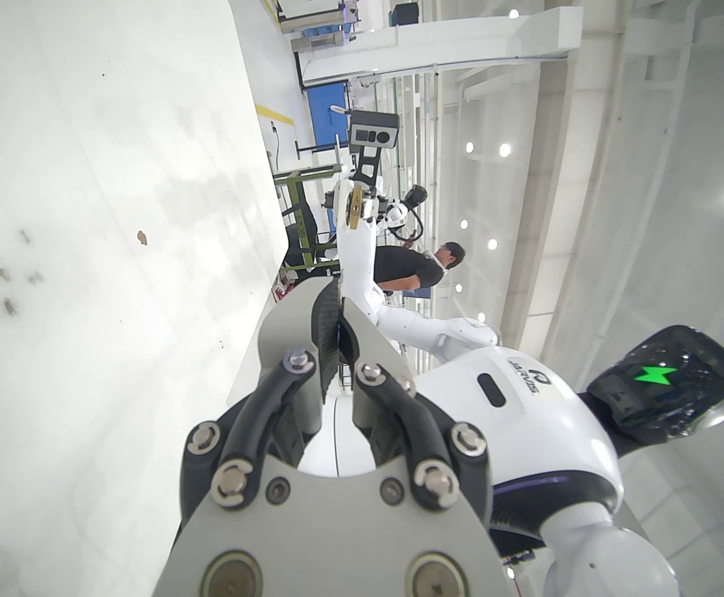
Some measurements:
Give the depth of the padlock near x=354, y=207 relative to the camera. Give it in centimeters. 31.0cm
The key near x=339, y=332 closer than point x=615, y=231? yes
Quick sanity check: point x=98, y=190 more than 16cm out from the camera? yes
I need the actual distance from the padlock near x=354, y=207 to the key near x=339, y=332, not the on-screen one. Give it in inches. 9.0in
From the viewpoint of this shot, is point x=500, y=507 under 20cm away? no
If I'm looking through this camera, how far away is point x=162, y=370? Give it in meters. 0.270m
